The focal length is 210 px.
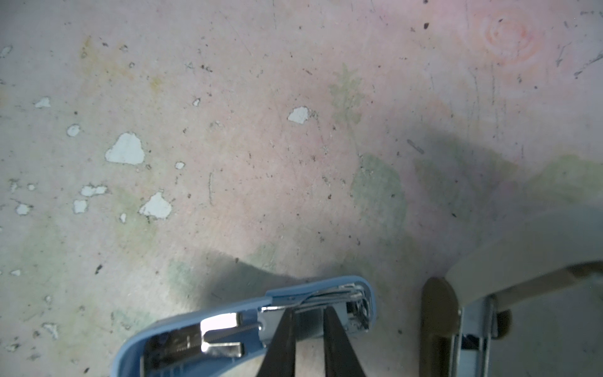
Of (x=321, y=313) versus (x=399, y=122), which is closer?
(x=321, y=313)

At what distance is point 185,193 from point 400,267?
0.424 ft

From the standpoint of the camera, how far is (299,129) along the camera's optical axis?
0.13 meters

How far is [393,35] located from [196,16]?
0.12 m

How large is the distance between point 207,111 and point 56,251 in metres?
0.11

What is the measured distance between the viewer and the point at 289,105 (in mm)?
126

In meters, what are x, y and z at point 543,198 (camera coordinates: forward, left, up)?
(0.129, -0.144, 0.000)

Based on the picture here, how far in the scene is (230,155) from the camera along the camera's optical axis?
4.84 inches

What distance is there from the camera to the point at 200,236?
0.12 meters

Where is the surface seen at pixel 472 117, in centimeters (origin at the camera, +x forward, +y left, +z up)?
(13.0, -10.2, 4.6)

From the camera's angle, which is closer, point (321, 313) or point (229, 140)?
point (321, 313)

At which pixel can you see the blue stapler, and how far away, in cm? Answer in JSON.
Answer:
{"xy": [228, 323], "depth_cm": 10.1}

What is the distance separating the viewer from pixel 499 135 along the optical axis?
130mm

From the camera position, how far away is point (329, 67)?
129 millimetres

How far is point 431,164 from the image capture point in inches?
5.01

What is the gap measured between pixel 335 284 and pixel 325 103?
0.10m

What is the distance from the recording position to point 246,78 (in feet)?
0.41
